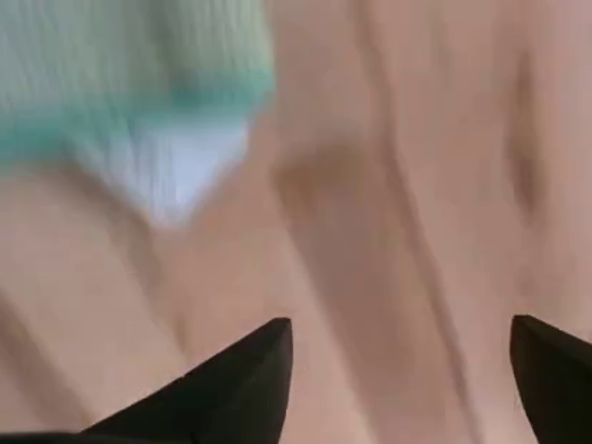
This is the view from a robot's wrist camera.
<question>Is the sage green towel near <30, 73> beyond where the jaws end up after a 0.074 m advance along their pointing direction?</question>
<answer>no</answer>
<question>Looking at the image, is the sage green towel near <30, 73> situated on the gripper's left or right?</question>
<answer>Left, that's it.</answer>
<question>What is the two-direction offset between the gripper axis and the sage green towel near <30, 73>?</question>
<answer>You'd move 0.095 m to the left and 0.059 m up.</answer>
